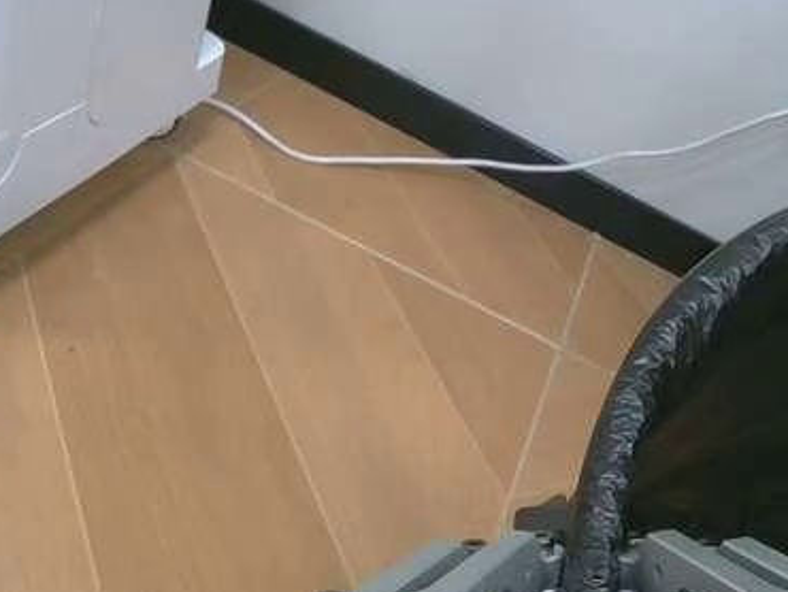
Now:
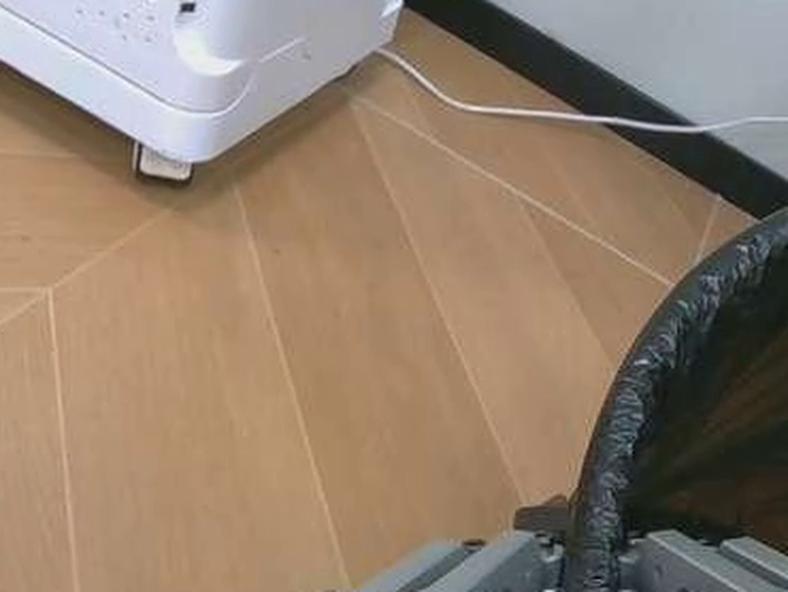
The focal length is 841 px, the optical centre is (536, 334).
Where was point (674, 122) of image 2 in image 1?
[544, 161]
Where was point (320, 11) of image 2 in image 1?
[104, 71]
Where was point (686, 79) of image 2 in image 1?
[552, 115]
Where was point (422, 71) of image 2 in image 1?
[263, 121]
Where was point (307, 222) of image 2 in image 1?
[113, 309]
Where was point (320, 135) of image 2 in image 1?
[136, 204]
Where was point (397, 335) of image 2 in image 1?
[219, 435]
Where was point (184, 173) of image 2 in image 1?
out of view
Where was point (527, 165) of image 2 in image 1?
[382, 218]
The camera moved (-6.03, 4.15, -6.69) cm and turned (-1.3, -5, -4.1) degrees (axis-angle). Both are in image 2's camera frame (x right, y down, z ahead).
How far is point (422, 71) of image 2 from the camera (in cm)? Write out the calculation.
In image 1: (263, 121)
Lens distortion: small
Corrected for the turn = (263, 121) rotated by (1.3, 5, 4.1) degrees = (357, 90)
Parallax in x = 357 - 422 = -65 px
Pixels from centre = 357 - 536 = -179 px
Depth = (focal length * move right - pixels from centre * move ahead) / parallax = (841 * (-6.03) - (-179) * (-6.69)) / (-65) = (-5071.23 - 1197.51) / (-65) = -6268.74 / (-65) = 96.4 cm
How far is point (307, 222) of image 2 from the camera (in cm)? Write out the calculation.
In image 1: (113, 309)
Lens distortion: small
Corrected for the turn = (113, 309) rotated by (1.3, 5, 4.1) degrees = (204, 265)
Parallax in x = 204 - 307 = -103 px
Pixels from centre = 204 - 536 = -332 px
Depth = (focal length * move right - pixels from centre * move ahead) / parallax = (841 * (-6.03) - (-332) * (-6.69)) / (-103) = (-5071.23 - 2221.08) / (-103) = -7292.31 / (-103) = 70.8 cm
